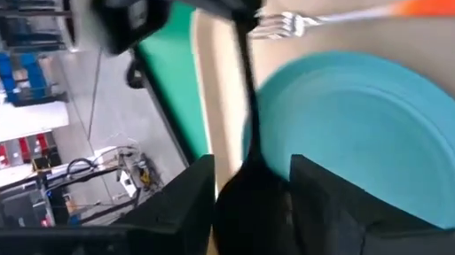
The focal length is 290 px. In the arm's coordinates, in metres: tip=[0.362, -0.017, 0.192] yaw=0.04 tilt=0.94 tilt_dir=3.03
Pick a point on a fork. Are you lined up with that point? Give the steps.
Fork: pixel (451, 2)
Where the gripper would land if lowered vertically: (439, 107)
Gap right in the image ≈ -0.007 m (measured in the arm's xy plane; from this camera angle, the point appears right of the landing spot)
Gap up in the image ≈ 0.079 m
Image right, in the arm's axes = (cos(yaw), sin(yaw)) = (cos(0.04), sin(0.04)) = (0.999, 0.040)
Image up, in the arm's axes = (-sin(yaw), cos(yaw)) = (-0.040, 0.999)
Move = gap right × image right + gap up × image up = -0.007 × (0.999, 0.040) + 0.079 × (-0.040, 0.999) = (-0.010, 0.079) m
New position = tip + move = (0.362, -0.017) + (-0.010, 0.079) = (0.352, 0.062) m
Distance to move = √((-0.010)² + 0.079²) = 0.080 m
Lined up (within 0.02 m)? 0.080 ≥ 0.02, so no
